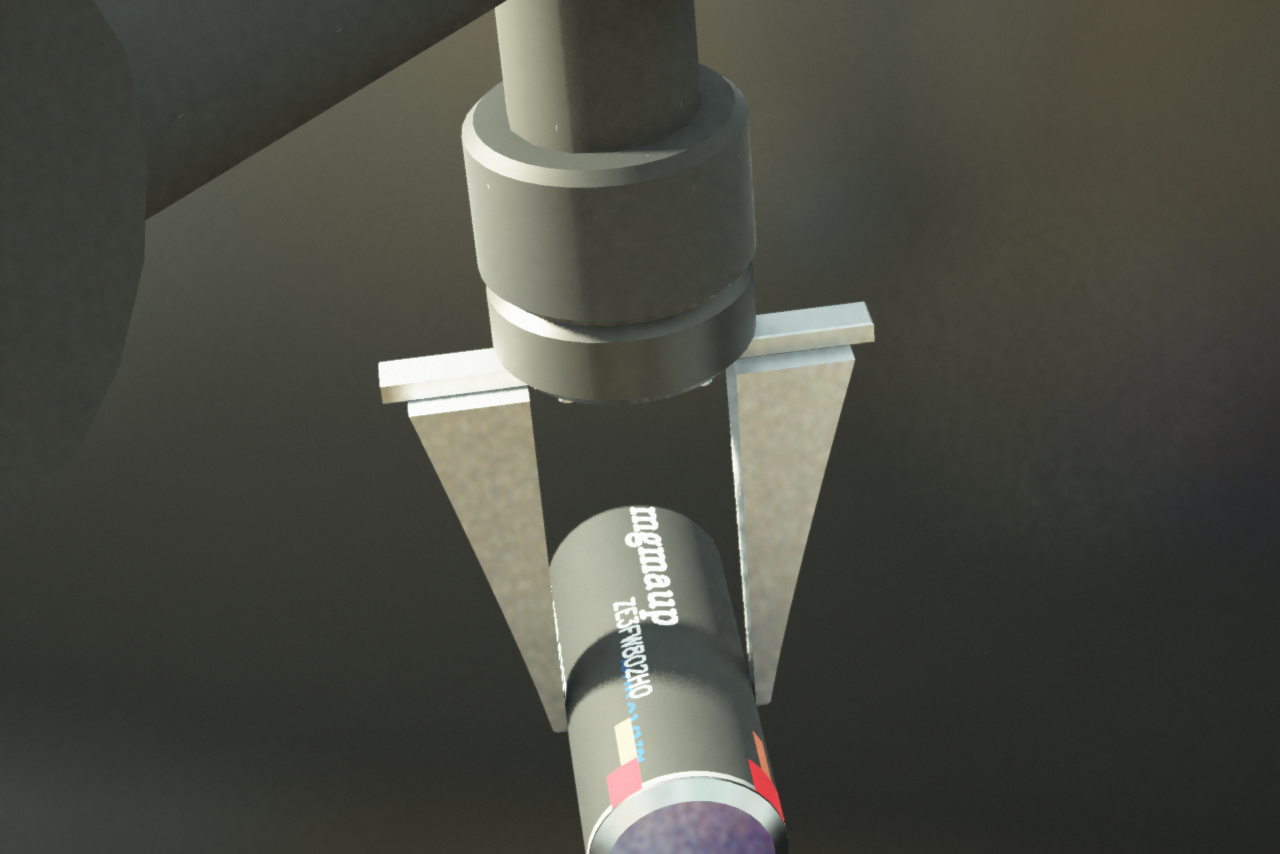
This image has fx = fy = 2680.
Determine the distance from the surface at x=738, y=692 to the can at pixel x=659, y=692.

The distance separating the surface at x=738, y=692 and the can at pixel x=659, y=692 is roughly 25 millimeters.

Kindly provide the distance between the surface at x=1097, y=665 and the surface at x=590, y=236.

The segment joining the surface at x=1097, y=665 and the surface at x=590, y=236 has a length of 394 millimeters.

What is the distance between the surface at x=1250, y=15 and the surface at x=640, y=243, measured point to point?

The distance of the surface at x=1250, y=15 from the surface at x=640, y=243 is about 299 millimeters.

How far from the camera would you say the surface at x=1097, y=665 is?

The camera sees the surface at x=1097, y=665 at a depth of 961 millimeters.

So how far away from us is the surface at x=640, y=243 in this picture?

In camera coordinates, the surface at x=640, y=243 has a depth of 635 millimeters.

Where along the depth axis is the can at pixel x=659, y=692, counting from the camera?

The camera sees the can at pixel x=659, y=692 at a depth of 719 millimeters.

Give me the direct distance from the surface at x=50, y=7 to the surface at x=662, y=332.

In the real scene, the surface at x=50, y=7 and the surface at x=662, y=332 are separated by 360 millimeters, point to point.

